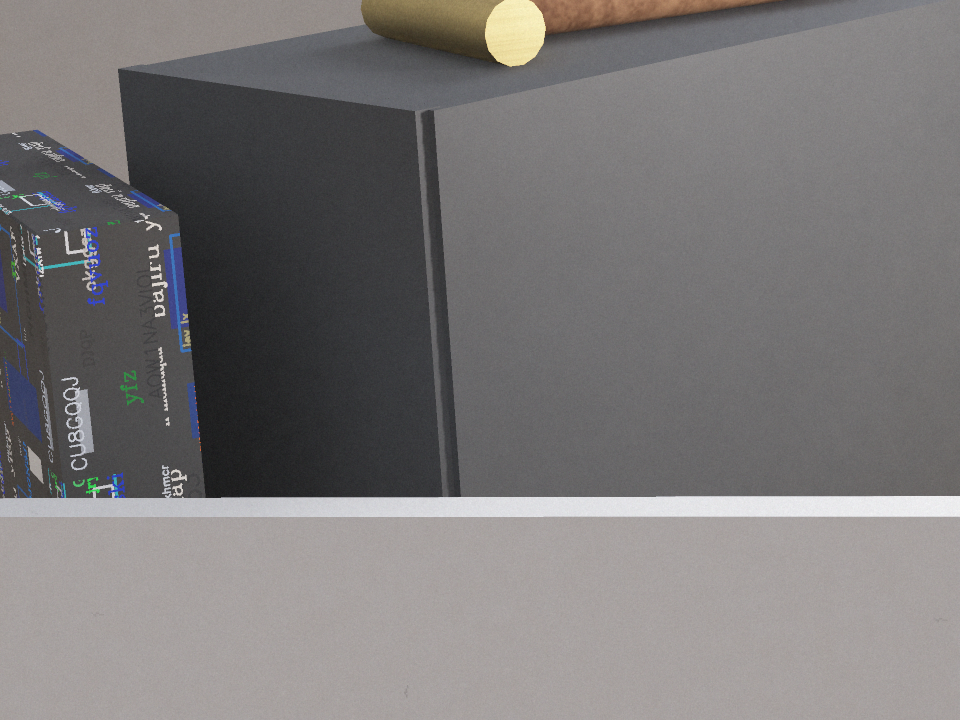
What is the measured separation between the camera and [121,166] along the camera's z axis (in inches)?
177.16

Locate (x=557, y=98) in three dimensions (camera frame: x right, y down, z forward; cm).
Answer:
(2.9, -9.7, 98.0)

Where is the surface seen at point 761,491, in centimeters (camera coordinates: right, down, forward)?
(11.6, 5.4, 109.1)

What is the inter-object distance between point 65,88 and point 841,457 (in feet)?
11.28

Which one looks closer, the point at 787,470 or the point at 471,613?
the point at 471,613

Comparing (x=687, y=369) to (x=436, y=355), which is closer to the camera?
(x=436, y=355)

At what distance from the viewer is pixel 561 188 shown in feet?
3.25

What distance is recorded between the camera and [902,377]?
3.740 ft

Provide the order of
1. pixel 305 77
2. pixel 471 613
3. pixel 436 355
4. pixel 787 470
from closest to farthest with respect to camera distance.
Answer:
pixel 471 613
pixel 436 355
pixel 305 77
pixel 787 470

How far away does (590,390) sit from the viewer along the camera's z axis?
1016 millimetres

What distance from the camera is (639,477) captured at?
104.2cm

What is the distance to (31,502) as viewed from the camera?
3.001 ft

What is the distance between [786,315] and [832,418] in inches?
2.24

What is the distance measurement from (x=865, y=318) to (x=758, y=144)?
105 millimetres

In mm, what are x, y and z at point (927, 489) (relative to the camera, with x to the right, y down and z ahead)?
(197, 57, 1164)

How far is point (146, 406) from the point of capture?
3.150 ft

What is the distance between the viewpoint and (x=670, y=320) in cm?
103.9

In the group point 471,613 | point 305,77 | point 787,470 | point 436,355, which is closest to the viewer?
point 471,613

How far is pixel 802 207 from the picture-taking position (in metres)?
1.08

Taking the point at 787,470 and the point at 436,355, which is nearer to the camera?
the point at 436,355

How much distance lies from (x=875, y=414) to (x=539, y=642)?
304 millimetres

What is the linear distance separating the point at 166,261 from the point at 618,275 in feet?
0.59

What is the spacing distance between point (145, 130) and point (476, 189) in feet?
0.59
